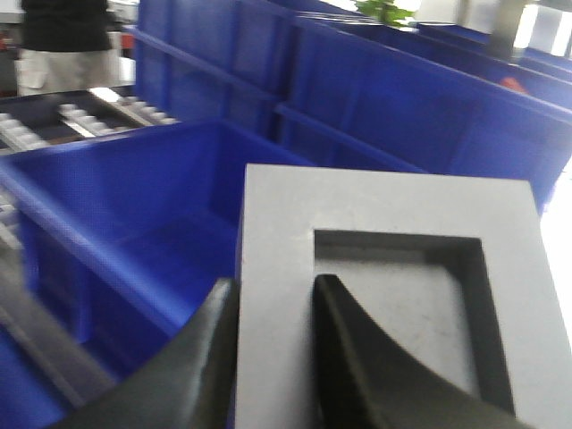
The distance from the camera to the surface at <236, 168> is 27.3 in.
From the lens, the surface at <514, 298> is about 4.8 in away.
The surface at <296, 257> sits 4.8 in from the camera.
The z-distance from the camera to the surface at <423, 344> is 5.0 in.
